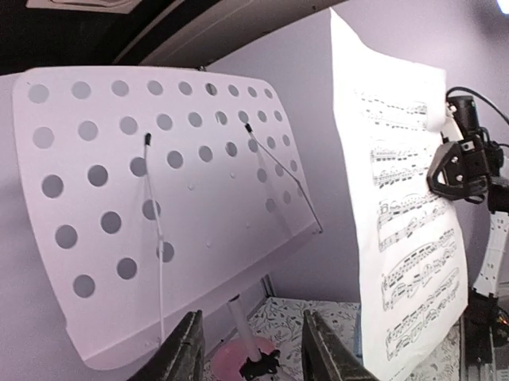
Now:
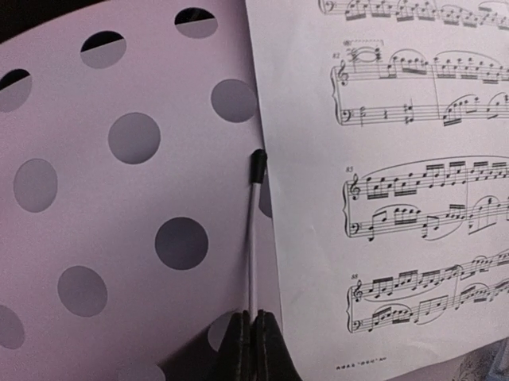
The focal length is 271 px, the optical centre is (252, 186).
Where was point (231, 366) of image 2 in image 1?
on the gripper
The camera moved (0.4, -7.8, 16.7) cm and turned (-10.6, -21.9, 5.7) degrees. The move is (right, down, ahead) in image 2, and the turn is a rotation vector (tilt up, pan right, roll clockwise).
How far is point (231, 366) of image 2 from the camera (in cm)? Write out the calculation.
In image 1: it moves with the camera, so can't triangulate
Depth by eye ≈ 6.1 cm
